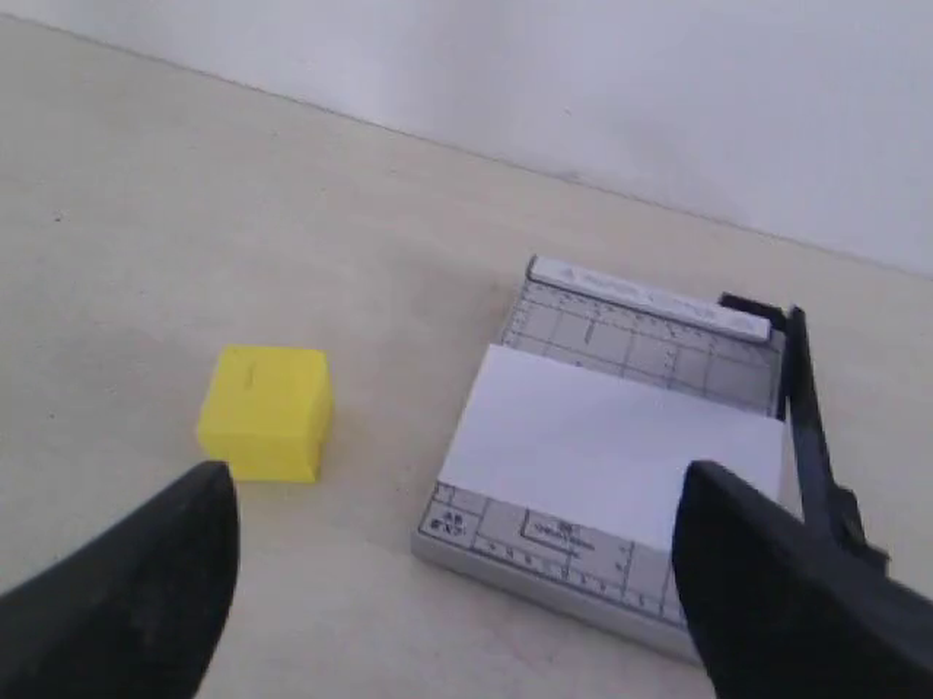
Q1. Would a small leftward step of the gripper, as seen by the wrist camera, shrink its side-to-side gap to the yellow cube located at 267,411?
A1. yes

Q2. To push the yellow cube located at 267,411 toward the gripper, which side of it should your hand go on, right or left, as seen from the camera?
A2. left

